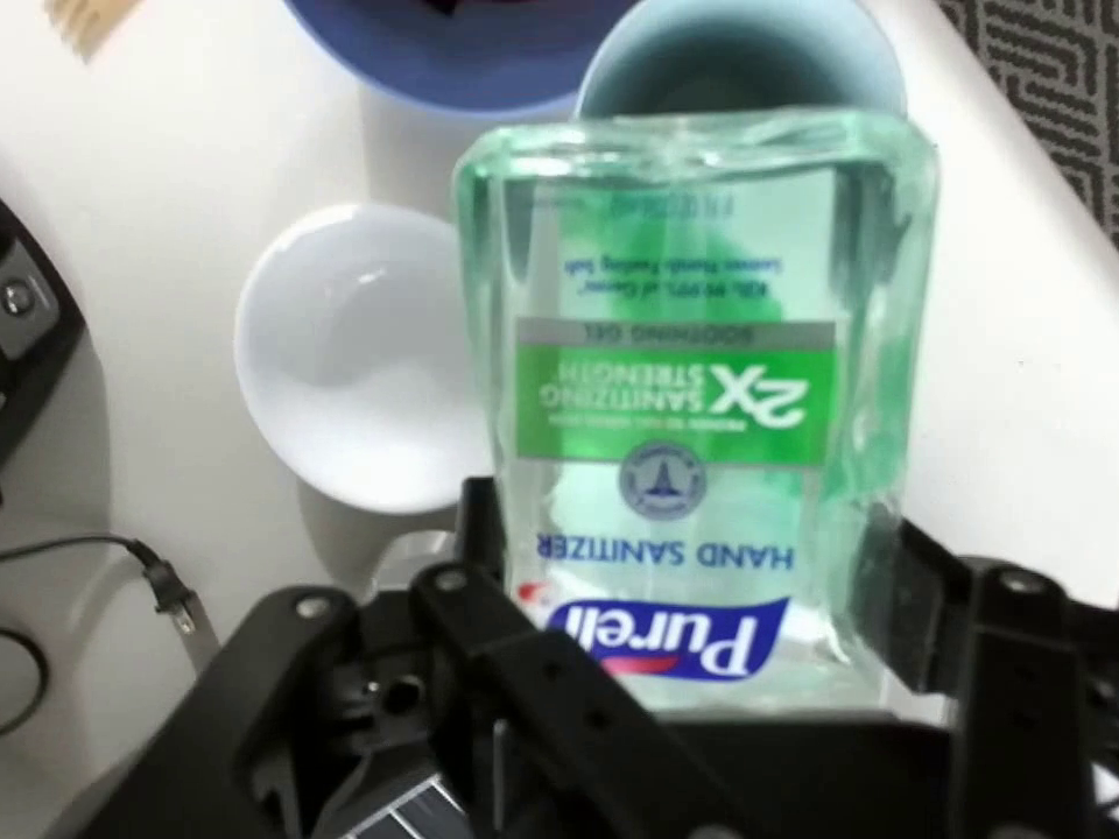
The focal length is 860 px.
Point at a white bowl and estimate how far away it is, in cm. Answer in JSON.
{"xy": [347, 345], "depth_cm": 40.4}
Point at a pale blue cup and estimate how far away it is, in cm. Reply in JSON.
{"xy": [680, 39], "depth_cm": 24.9}
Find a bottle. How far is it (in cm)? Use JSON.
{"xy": [695, 248], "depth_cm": 12.8}
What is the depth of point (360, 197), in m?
0.386
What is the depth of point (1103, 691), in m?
0.113
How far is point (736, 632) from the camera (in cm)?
14.2
